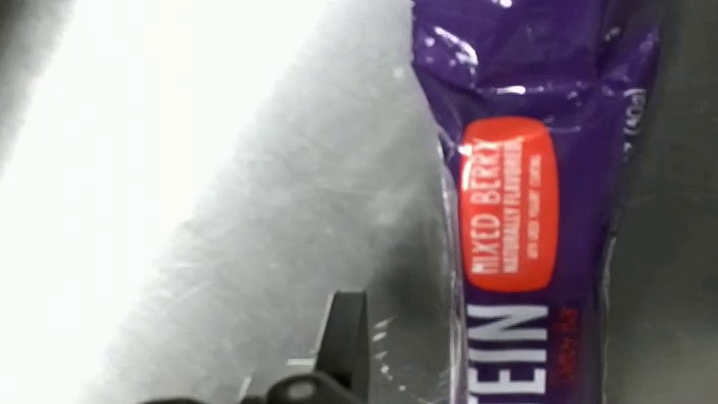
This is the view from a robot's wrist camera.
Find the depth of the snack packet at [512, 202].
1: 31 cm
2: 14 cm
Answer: 2
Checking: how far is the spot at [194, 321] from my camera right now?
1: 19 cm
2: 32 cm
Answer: 1
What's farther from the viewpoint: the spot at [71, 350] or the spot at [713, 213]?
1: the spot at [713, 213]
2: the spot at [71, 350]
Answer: 2
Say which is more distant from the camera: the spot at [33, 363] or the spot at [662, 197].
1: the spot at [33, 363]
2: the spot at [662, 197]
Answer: 1
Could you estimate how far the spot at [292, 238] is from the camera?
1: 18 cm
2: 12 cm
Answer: 1
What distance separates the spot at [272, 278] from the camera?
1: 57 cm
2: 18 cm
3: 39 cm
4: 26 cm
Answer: 2
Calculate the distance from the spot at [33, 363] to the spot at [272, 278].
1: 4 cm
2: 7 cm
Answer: 2
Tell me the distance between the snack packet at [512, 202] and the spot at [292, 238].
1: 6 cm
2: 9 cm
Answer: 1
